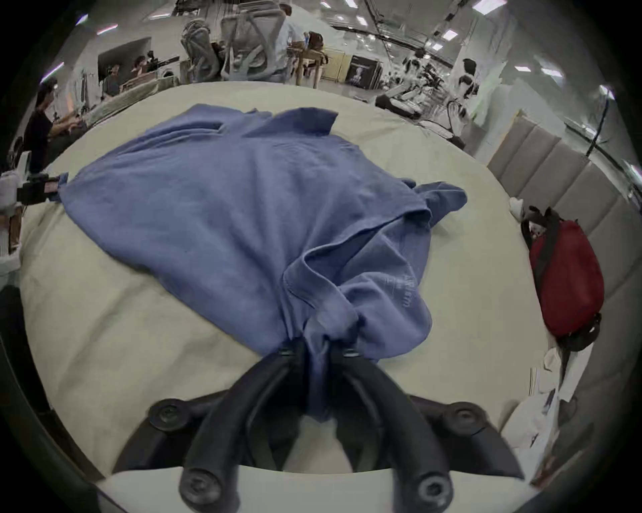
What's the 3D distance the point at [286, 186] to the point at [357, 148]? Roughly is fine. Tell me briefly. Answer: About 0.14 meters apart.
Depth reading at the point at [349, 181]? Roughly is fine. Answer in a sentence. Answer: It's 0.17 meters away.
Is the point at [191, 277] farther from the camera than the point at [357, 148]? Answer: No
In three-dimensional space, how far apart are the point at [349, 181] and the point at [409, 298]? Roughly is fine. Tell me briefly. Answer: Looks like 0.12 meters.
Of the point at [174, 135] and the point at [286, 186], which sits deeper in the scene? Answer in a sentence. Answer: I'd go with the point at [174, 135].
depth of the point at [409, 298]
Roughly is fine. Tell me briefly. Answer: About 0.11 meters.
